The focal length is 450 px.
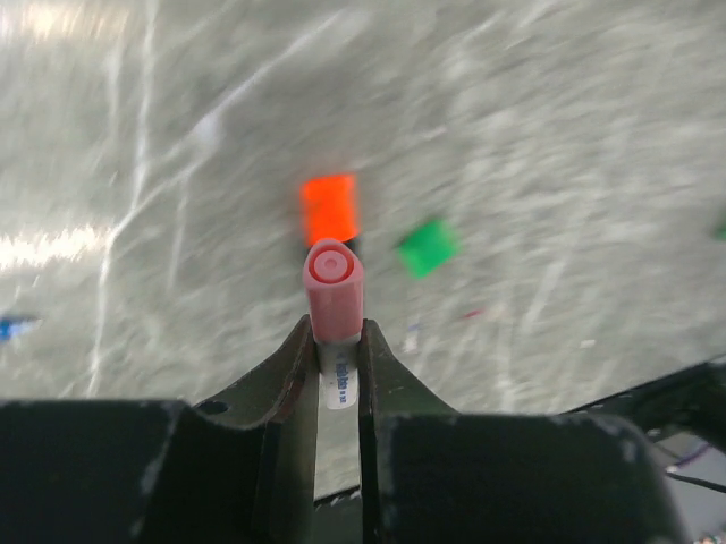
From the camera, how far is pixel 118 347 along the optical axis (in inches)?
8.92

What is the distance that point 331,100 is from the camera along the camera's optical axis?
0.221 m

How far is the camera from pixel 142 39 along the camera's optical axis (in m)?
0.182

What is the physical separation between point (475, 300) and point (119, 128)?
0.234 meters

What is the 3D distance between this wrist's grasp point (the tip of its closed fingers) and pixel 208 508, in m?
0.104

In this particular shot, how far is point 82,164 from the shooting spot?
191mm

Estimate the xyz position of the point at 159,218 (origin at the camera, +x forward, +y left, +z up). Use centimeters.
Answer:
(21.1, 9.6, 2.7)

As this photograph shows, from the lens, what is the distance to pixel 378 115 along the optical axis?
0.765 ft

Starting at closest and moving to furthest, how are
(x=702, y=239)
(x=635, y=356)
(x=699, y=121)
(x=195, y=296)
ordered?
(x=195, y=296) → (x=699, y=121) → (x=702, y=239) → (x=635, y=356)

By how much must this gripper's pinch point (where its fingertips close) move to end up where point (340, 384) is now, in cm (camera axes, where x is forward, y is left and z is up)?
(-1.3, 0.0, -1.6)

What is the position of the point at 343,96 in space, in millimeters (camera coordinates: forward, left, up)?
(223, 9, 90)

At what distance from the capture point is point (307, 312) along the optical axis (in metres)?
0.262

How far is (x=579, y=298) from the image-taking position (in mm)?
353

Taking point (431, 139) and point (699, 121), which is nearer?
point (431, 139)

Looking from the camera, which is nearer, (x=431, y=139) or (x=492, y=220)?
(x=431, y=139)

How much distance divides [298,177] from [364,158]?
0.123ft

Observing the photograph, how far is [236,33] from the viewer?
19.5cm

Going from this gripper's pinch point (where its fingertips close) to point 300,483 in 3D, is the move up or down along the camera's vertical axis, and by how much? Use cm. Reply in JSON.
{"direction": "down", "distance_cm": 2.5}

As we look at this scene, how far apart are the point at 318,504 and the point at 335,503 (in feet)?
0.043

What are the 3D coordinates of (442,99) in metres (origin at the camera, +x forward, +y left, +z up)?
(0.244, -0.045, 0.097)

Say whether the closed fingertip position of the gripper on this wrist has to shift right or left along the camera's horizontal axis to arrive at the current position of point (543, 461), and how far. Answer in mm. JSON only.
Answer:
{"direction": "right", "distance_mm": 20}

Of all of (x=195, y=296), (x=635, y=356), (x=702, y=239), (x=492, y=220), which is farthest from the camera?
(x=635, y=356)

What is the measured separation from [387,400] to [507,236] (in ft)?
0.795

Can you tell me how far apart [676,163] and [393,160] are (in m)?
0.244

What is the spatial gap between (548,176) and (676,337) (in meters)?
0.266

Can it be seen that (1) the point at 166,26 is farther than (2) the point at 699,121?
No

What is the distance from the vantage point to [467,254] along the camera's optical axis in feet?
0.957
